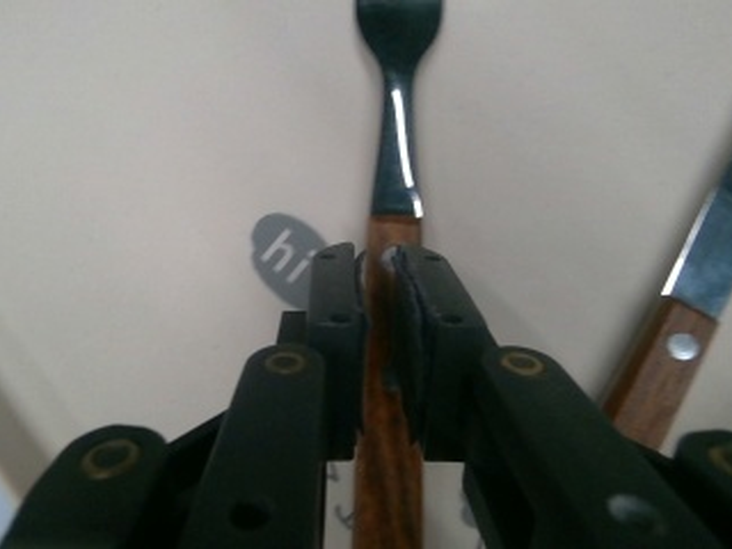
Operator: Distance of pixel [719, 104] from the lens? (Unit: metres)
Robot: 0.128 metres
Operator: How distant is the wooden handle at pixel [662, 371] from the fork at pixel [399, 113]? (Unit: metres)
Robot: 0.086 metres
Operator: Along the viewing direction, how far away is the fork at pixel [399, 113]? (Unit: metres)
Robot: 0.129 metres
